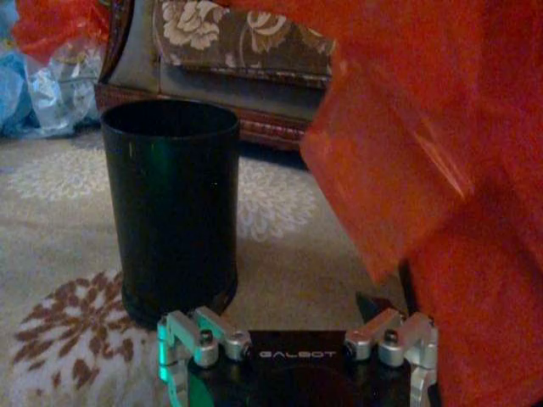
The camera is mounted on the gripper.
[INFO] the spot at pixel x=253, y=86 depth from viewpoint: 37.5 inches
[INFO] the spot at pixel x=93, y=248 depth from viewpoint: 24.4 inches
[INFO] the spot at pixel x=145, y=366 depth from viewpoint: 16.7 inches
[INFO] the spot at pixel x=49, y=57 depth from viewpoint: 40.8 inches
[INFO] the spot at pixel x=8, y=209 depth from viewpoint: 27.1 inches
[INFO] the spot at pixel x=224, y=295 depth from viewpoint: 20.6 inches
